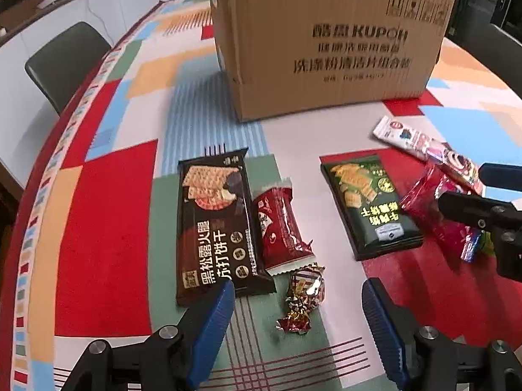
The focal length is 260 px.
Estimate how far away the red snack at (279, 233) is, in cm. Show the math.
Actual size ≈ 5.3 cm
Edge pixels: (265, 190), (290, 264)
Size in the image = √((290 − 265)² + (264 − 190)²) = 78 px
Depth = focal length × actual size / size in the image = 260 × 5.3 / 78 = 17.7 cm
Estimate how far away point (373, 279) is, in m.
0.111
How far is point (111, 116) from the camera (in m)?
0.256
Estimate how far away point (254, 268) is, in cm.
15.3
